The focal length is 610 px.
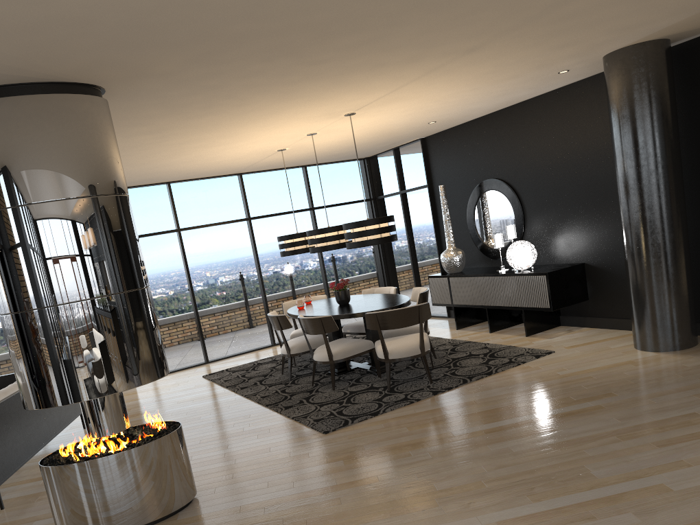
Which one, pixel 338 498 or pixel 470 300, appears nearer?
pixel 338 498

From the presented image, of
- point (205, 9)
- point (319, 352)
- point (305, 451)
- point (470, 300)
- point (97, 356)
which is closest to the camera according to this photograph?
point (205, 9)

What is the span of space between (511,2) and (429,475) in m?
2.89

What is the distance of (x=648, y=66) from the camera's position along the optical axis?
538 centimetres

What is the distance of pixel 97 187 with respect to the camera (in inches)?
145

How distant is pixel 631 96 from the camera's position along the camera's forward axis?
215 inches

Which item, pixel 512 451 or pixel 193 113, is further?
pixel 193 113

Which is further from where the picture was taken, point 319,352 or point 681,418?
point 319,352

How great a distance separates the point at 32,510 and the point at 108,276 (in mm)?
2075

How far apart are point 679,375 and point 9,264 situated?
489 centimetres

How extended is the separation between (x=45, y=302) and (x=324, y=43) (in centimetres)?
226

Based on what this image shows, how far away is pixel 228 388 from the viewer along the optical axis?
713 centimetres

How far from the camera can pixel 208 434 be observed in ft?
18.0

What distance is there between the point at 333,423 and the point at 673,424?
8.47 ft

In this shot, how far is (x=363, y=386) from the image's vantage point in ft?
20.1

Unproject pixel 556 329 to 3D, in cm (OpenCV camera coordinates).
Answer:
(249, 81, 724)

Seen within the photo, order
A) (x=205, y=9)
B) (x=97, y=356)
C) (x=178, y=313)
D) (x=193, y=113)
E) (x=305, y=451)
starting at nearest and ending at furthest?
(x=205, y=9)
(x=97, y=356)
(x=305, y=451)
(x=193, y=113)
(x=178, y=313)

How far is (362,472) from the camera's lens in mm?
3988

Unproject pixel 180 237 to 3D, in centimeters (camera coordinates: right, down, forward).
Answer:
(-248, -37, 896)

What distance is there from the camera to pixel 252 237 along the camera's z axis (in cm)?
948

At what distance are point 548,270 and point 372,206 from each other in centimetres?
420

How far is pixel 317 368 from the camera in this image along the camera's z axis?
7.35m

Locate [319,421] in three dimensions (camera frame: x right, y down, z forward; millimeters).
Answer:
(-269, 1397, 5220)
